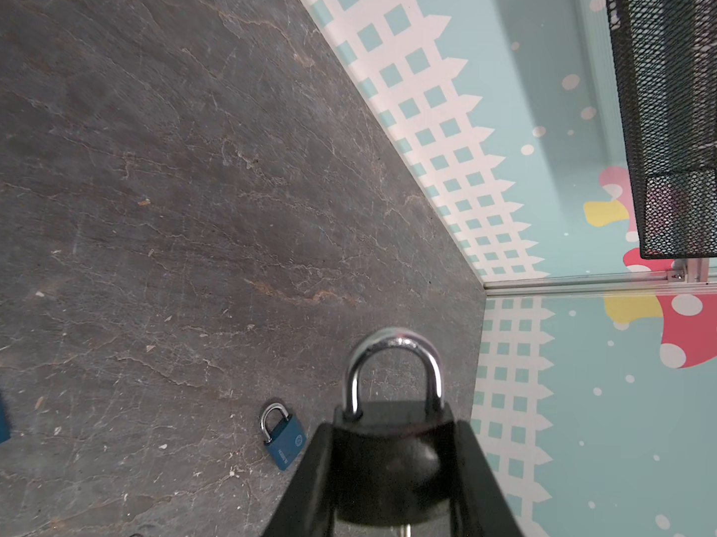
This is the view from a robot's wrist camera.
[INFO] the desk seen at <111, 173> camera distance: 278 millimeters
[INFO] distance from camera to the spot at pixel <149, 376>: 289 millimeters
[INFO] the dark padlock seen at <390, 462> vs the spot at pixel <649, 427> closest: the dark padlock seen at <390, 462>
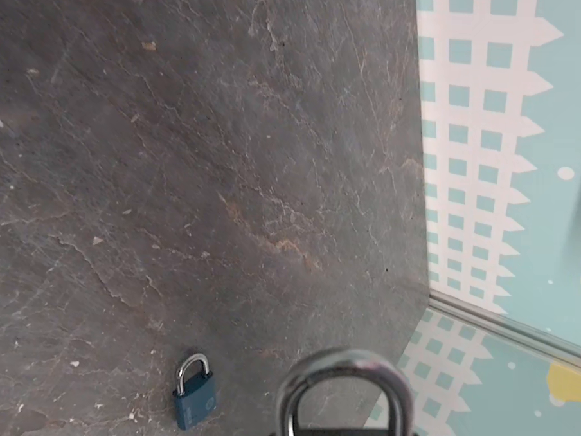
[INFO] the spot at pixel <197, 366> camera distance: 369 millimeters
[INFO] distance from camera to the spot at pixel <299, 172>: 419 millimeters
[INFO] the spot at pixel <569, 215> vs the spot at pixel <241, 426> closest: the spot at pixel <241, 426>
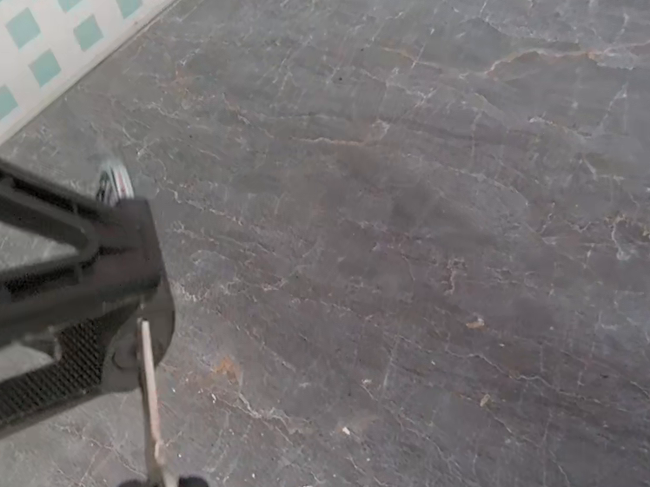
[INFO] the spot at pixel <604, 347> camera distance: 348 millimeters
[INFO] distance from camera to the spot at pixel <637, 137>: 414 millimeters
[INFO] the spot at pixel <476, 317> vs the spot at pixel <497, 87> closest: the spot at pixel <476, 317>
